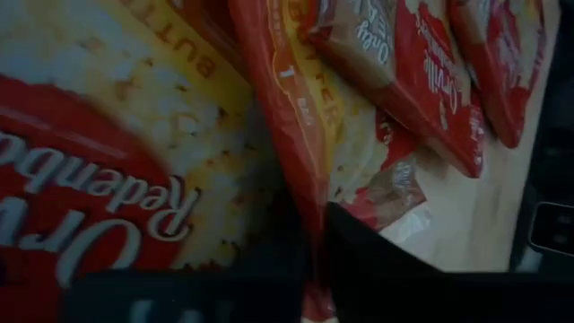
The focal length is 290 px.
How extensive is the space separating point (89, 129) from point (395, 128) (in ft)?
0.364

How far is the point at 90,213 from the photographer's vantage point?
68 mm

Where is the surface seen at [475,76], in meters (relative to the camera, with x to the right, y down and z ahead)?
(0.106, -0.050, 0.163)

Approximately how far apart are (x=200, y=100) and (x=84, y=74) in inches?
1.06

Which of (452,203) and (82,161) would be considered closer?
(82,161)

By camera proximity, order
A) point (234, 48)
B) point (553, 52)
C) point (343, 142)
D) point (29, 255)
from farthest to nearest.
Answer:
1. point (553, 52)
2. point (343, 142)
3. point (234, 48)
4. point (29, 255)

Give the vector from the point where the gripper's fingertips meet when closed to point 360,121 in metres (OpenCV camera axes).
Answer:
(0.017, -0.035, 0.001)

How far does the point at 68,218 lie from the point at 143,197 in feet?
0.052

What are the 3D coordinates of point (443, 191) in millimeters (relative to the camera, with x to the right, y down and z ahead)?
(95, 17, 179)

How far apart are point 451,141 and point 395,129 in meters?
0.030

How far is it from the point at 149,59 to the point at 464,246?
228mm

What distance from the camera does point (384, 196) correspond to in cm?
13.0

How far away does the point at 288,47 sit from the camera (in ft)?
0.269

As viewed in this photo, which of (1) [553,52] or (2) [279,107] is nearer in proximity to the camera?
(2) [279,107]

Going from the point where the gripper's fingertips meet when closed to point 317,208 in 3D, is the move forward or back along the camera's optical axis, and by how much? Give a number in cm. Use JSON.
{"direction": "back", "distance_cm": 2.3}

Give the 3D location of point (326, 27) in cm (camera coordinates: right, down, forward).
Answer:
(1.1, -4.1, 8.7)

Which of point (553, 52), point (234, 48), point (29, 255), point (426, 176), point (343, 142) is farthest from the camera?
point (553, 52)

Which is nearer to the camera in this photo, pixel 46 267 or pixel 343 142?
pixel 46 267

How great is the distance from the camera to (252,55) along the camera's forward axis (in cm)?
7.5

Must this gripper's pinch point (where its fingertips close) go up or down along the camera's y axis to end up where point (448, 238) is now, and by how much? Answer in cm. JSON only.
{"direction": "down", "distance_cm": 3.0}

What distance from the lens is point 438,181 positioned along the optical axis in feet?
0.568

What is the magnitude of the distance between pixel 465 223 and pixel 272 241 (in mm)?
190

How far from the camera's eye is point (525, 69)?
191 mm

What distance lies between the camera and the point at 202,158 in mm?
83

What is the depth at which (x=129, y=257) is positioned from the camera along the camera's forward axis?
7.4 cm

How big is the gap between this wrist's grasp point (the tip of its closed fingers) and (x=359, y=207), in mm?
22

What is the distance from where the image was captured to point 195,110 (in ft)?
0.264
